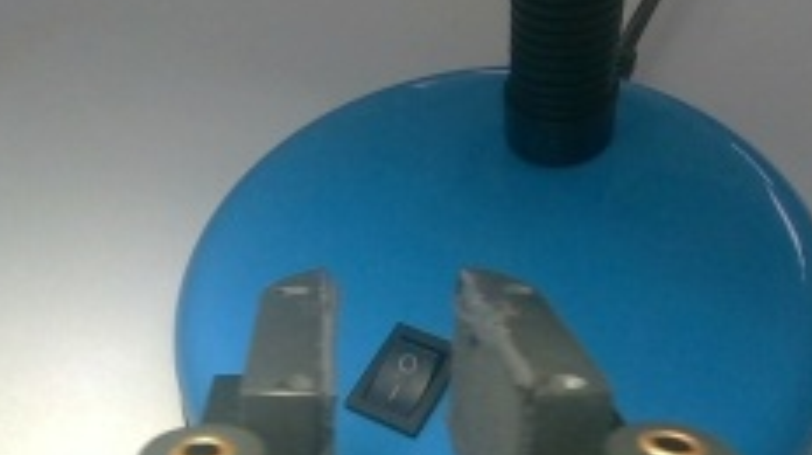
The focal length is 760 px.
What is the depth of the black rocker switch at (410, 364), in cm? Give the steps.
Physical size ≈ 2.0 cm
Endpoints: (382, 421), (426, 333)
Apparent size = √((426 - 382)² + (421 - 333)²) = 98 px
Depth = focal length · physical size / apparent size = 760 · 2.0 / 98 = 15.5 cm
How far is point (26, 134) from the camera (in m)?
0.25
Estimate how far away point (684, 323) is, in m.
0.14
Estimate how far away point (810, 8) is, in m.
0.22
